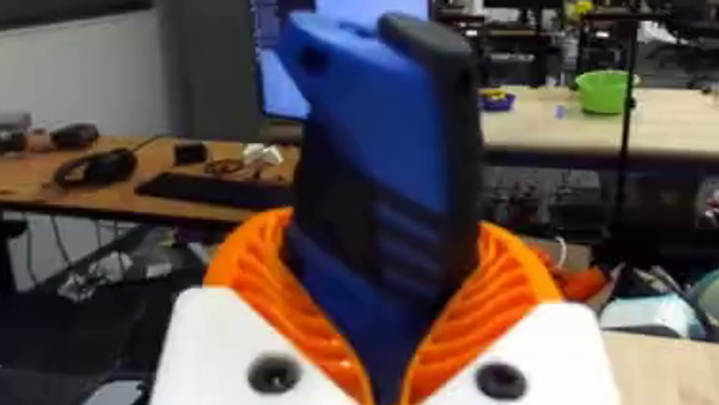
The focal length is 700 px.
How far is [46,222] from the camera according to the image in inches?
102.91

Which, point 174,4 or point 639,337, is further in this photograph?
point 174,4

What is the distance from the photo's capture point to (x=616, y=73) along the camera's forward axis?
2.364 m

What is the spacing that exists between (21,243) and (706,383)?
2.342 meters

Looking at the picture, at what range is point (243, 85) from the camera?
316.9 cm

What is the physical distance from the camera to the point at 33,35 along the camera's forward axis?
7.991 ft

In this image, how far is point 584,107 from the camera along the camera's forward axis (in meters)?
2.354

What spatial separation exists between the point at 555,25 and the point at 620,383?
387.4 cm

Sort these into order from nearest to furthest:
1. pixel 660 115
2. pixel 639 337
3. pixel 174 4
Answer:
pixel 639 337 < pixel 660 115 < pixel 174 4

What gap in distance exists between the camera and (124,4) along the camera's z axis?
2893 millimetres

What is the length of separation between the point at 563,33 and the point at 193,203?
3.320m

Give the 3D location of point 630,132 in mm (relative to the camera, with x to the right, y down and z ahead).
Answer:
(846, -218, 2167)

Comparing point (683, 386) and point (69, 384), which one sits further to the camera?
point (683, 386)

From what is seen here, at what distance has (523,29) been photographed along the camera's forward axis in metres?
4.328

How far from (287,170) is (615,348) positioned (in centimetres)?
103.5

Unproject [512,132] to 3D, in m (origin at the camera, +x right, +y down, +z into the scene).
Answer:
(0.467, -0.214, 2.125)

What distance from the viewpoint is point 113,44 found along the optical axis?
2845 mm

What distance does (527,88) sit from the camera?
264.1 cm

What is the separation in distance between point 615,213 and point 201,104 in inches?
76.99

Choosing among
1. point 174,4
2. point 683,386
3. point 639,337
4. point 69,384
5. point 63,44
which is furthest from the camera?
point 174,4

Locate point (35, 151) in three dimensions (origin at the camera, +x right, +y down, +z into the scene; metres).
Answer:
(-0.943, -0.148, 2.029)

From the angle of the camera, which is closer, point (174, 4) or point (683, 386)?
point (683, 386)

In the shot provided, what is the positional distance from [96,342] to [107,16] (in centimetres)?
217.7
